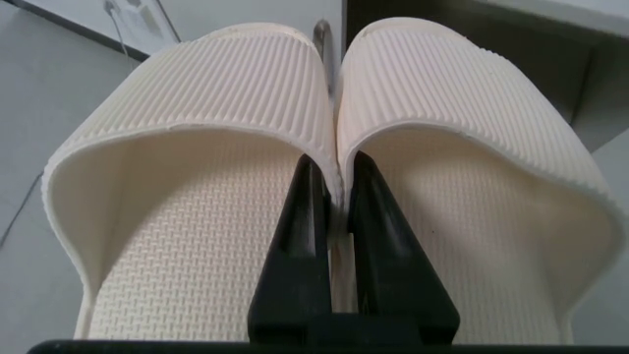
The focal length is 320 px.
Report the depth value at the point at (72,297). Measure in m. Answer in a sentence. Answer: The camera is 0.830 m from the point at (72,297).
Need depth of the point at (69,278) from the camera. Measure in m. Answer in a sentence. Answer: It's about 0.852 m away.
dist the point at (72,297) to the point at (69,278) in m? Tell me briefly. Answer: Straight line: 0.053 m.
